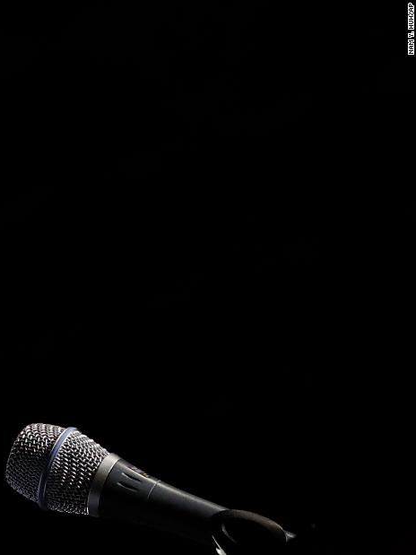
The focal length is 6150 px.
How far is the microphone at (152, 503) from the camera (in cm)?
488.7
